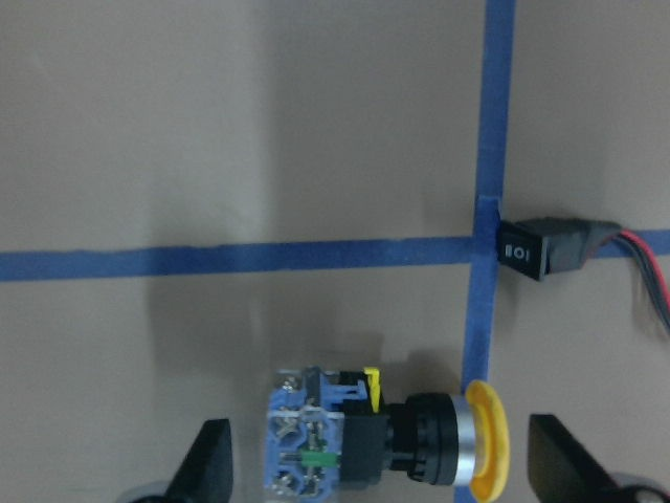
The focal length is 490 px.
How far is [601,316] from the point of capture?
0.591ft

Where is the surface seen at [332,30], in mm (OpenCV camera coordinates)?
(-2, -67, 146)

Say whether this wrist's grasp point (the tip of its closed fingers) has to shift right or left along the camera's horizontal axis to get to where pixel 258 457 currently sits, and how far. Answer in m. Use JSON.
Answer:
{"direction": "left", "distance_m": 0.042}

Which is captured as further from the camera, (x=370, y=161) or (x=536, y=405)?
(x=536, y=405)

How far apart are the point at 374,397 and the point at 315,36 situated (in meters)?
0.112

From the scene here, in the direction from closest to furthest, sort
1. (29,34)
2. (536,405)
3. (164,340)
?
1. (29,34)
2. (164,340)
3. (536,405)

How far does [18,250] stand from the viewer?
150mm

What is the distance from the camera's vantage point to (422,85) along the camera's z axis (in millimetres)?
153

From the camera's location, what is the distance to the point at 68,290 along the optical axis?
0.155 m

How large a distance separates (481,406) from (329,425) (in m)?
0.050

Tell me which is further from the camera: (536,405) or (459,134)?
(536,405)

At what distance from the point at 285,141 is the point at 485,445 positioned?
11.3 centimetres

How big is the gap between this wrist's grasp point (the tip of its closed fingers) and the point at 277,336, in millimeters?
44

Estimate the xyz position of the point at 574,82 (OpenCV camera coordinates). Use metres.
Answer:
(0.077, -0.056, 0.159)

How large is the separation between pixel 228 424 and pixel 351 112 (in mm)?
102

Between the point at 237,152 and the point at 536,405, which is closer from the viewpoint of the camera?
the point at 237,152

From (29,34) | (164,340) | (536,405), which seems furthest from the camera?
(536,405)

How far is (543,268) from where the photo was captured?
14.5cm

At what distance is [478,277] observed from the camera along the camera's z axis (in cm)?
17.0

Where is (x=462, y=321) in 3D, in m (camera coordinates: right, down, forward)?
(0.044, 0.024, 0.174)

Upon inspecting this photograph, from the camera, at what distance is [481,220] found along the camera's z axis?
6.53 inches

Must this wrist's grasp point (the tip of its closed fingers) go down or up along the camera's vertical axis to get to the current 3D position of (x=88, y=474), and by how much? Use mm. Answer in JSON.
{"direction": "down", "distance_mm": 21}

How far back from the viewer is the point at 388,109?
0.154 metres

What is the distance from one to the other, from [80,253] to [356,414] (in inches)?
3.90

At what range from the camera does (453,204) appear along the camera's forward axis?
16.3cm

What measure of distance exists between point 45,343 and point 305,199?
0.097 m

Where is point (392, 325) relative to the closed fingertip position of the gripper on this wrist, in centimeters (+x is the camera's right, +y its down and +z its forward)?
(0.7, -3.2, 1.1)
